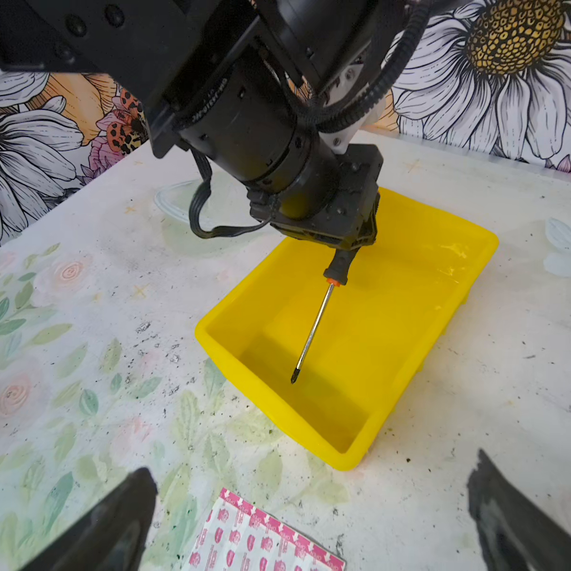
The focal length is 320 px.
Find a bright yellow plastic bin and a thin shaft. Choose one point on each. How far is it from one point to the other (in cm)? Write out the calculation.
Bright yellow plastic bin: pixel (389, 314), depth ~ 34.7 cm
Thin shaft: pixel (297, 369), depth ~ 31.9 cm
Gap in the image plane ~ 11.1 cm
Depth gap = 34.7 - 31.9 = 2.8 cm
Straight-line distance = sqrt(gap in the image plane**2 + depth gap**2) = sqrt(11.1**2 + 2.8**2) = 11.4 cm
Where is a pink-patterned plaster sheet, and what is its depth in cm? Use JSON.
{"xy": [243, 540], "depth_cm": 26.1}
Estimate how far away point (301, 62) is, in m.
0.143
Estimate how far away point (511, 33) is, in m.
0.383
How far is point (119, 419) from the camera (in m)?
0.337
